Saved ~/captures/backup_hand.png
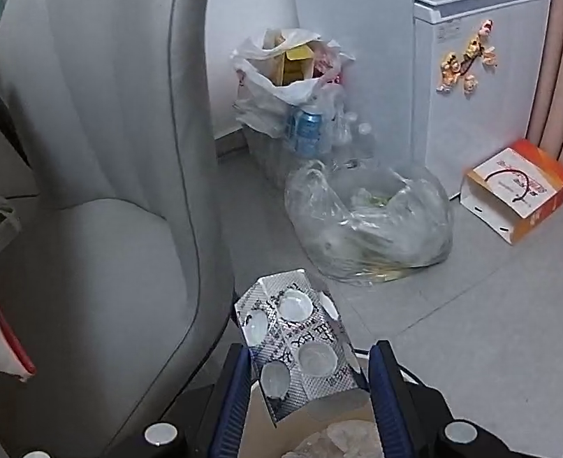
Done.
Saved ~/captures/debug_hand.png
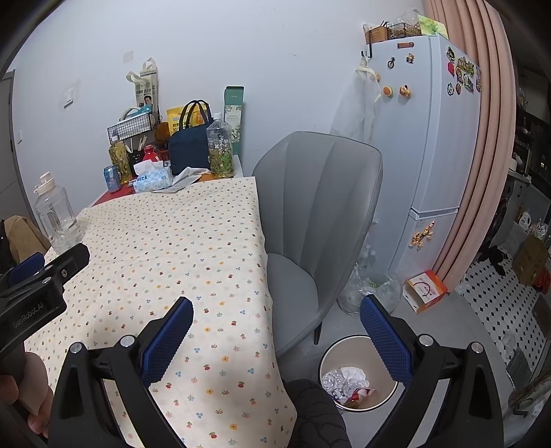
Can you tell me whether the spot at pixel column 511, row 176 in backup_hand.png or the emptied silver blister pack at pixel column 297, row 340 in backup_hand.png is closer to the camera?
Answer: the emptied silver blister pack at pixel column 297, row 340 in backup_hand.png
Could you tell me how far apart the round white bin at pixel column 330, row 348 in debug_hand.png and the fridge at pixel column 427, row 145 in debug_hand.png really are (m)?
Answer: 0.865 meters
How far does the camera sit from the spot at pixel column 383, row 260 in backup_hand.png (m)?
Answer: 0.925 meters
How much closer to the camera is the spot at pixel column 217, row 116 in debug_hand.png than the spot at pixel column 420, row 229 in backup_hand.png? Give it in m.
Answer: 0.233 meters
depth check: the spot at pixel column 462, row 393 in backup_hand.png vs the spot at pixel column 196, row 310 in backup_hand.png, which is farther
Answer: the spot at pixel column 462, row 393 in backup_hand.png
